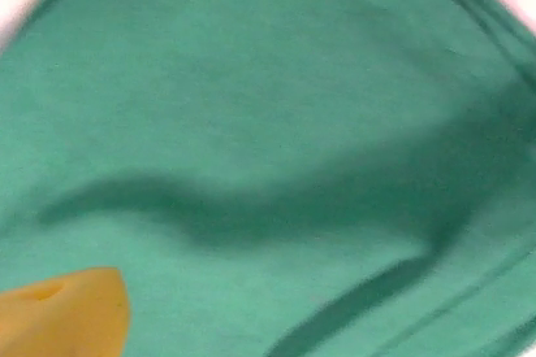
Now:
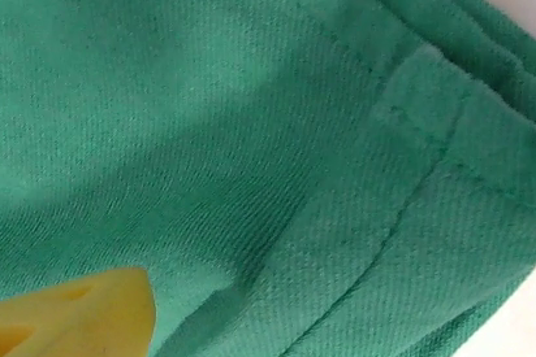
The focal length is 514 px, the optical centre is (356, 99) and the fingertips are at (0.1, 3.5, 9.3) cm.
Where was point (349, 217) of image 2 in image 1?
[517, 214]
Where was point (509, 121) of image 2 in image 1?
out of view
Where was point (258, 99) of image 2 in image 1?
[435, 133]
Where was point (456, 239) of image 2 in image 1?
out of view
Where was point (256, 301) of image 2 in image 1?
[435, 268]
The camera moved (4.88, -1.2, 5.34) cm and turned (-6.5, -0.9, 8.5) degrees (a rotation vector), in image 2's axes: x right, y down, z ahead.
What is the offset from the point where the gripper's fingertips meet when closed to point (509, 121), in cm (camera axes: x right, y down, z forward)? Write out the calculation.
Same point in image 1: out of view, so can't triangulate
Estimated depth ~ 9.8 cm
Right of the camera = (x - centre x) * depth / focal length = (509 - 356) * 9.8 / 514 = 2.9 cm
Down from the camera = (y - centre y) * depth / focal length = (121 - 99) * 9.8 / 514 = 0.4 cm
Offset = (right, down, depth) - fingertips = (2.9, 0.4, 9.8) - (0.1, 3.5, 9.3) = (2.8, -3.1, 0.5) cm
Is that point where the fingertips would close? no
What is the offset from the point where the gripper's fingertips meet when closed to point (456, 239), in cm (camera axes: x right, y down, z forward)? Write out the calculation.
Same point in image 1: out of view, so can't triangulate
Estimated depth ~ 9.9 cm
Right of the camera = (x - centre x) * depth / focal length = (456 - 356) * 9.9 / 514 = 1.9 cm
Down from the camera = (y - centre y) * depth / focal length = (239 - 99) * 9.9 / 514 = 2.7 cm
Offset = (right, down, depth) - fingertips = (1.9, 2.7, 9.9) - (0.1, 3.5, 9.3) = (1.8, -0.8, 0.6) cm
Is that point where the fingertips would close? maybe
